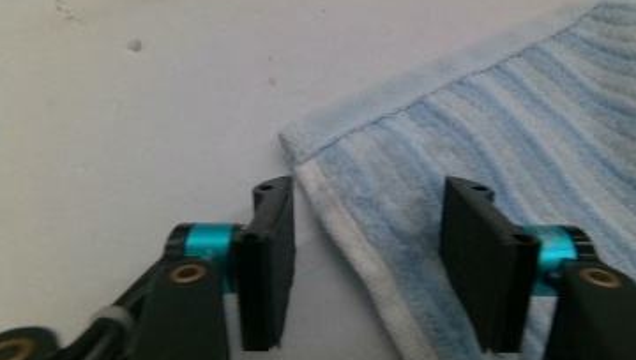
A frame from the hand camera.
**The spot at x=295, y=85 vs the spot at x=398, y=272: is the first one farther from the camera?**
Yes

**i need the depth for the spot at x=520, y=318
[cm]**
6.7 cm

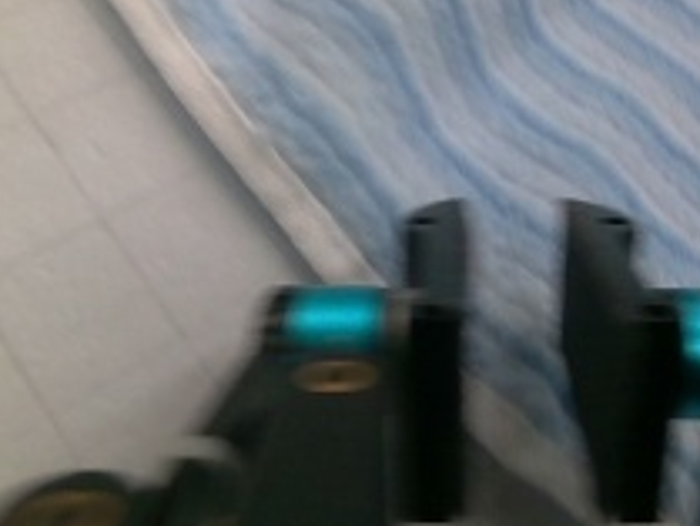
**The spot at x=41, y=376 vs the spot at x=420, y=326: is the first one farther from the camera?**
Yes

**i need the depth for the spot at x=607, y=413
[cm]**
8.0 cm

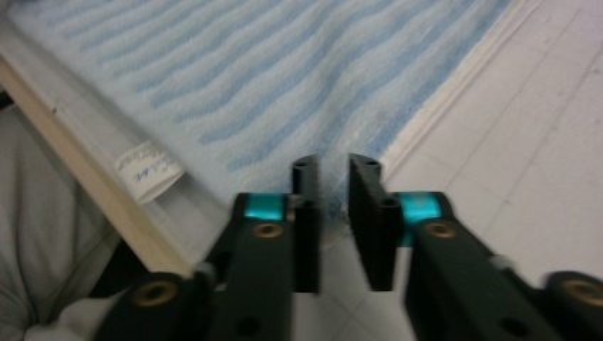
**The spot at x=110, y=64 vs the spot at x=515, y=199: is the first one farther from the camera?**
Yes

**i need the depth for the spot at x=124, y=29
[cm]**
19.7 cm

